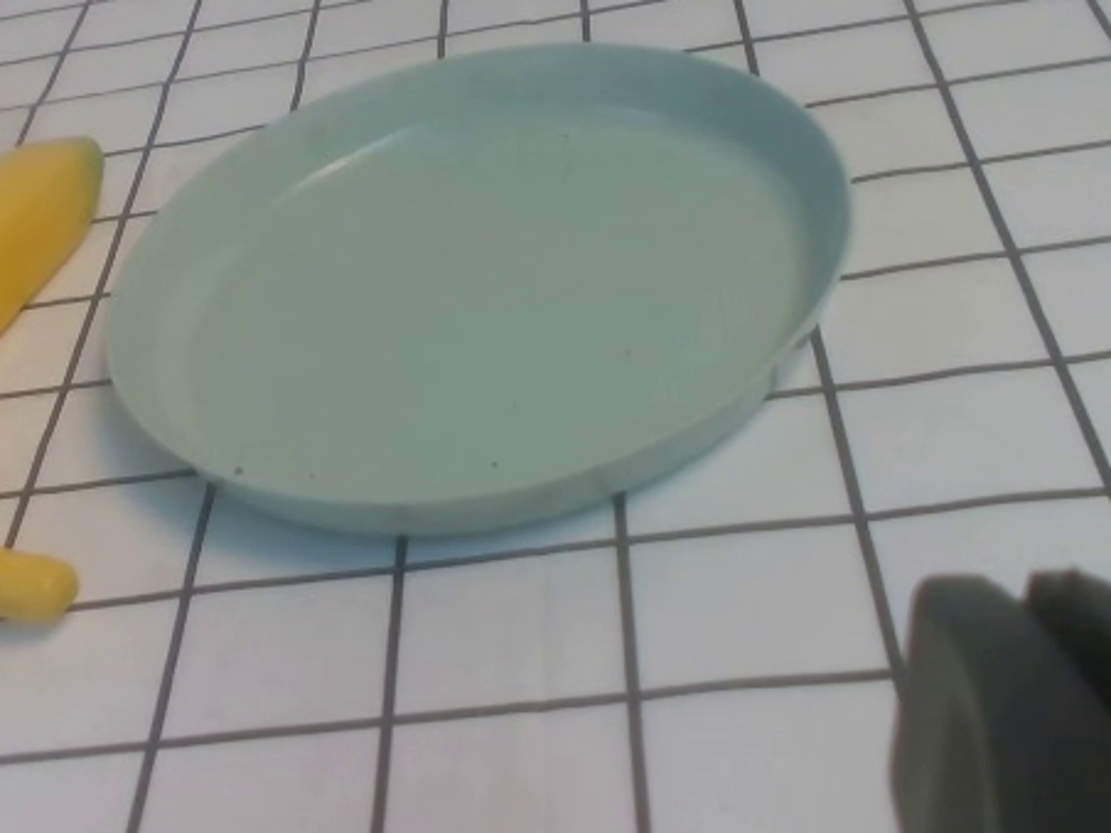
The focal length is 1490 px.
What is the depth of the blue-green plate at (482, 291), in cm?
38.3
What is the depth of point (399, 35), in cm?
53.8
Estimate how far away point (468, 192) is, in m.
0.44
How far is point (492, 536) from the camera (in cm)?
34.0
